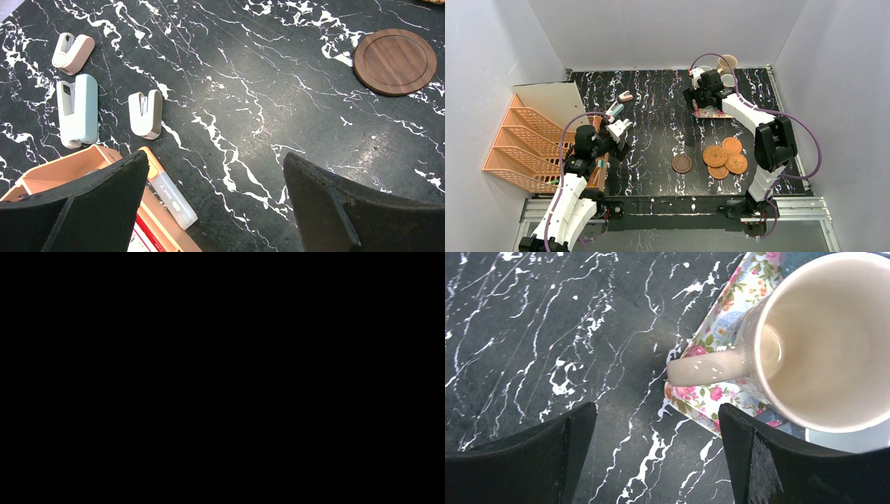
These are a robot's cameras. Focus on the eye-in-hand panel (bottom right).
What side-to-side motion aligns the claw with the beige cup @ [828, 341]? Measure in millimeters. right 121 millimeters
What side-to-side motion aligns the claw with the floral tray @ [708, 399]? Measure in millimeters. right 54 millimeters
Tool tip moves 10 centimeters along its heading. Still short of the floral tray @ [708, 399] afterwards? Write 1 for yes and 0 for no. 0
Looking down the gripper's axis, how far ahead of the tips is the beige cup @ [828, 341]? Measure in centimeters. 3.9 centimeters
